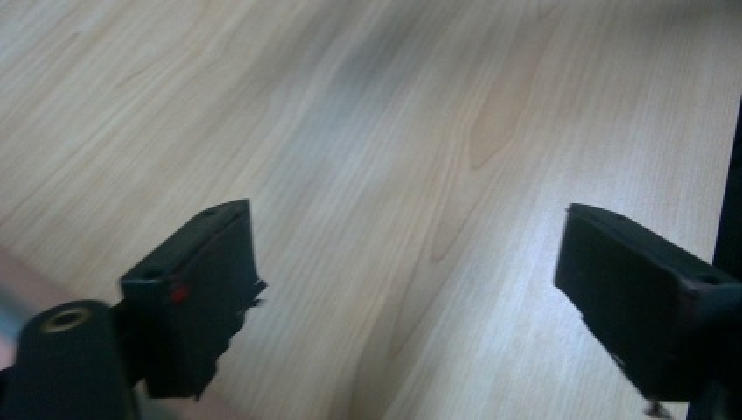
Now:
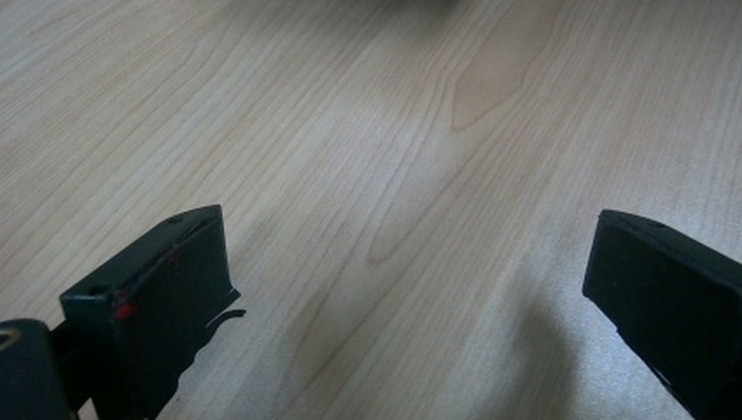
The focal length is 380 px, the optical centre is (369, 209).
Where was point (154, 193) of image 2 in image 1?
[271, 221]
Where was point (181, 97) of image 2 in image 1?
[269, 144]
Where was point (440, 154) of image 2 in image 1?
[466, 186]
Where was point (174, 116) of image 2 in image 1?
[268, 160]
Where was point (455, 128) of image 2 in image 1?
[474, 167]
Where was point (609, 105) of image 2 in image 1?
[568, 148]
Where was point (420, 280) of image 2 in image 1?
[465, 270]
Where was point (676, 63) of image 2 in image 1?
[607, 118]
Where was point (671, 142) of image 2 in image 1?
[604, 174]
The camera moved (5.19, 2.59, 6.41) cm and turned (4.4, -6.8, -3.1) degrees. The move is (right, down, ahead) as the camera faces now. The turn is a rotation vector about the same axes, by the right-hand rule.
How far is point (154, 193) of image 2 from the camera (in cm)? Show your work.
In image 1: (271, 221)
Lens distortion: small
Corrected for the turn = (271, 221) rotated by (-4.4, 6.8, 3.1) degrees = (316, 246)
Disparity in x = 316 - 154 = 162 px
Pixels from centre = 316 - 369 = -53 px
Depth = (focal length * move right - pixels from centre * move ahead) / disparity = (380 * 5.19 - (-53) * 6.41) / 162 = (1972.2 - (-339.73)) / 162 = 2311.93 / 162 = 14.3 cm
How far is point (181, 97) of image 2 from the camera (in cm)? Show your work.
In image 1: (269, 144)
Lens distortion: small
Corrected for the turn = (269, 144) rotated by (-4.4, 6.8, 3.1) degrees = (319, 171)
Disparity in x = 319 - 181 = 138 px
Pixels from centre = 319 - 369 = -50 px
Depth = (focal length * move right - pixels from centre * move ahead) / disparity = (380 * 5.19 - (-50) * 6.41) / 138 = (1972.2 - (-320.5)) / 138 = 2292.7 / 138 = 16.6 cm
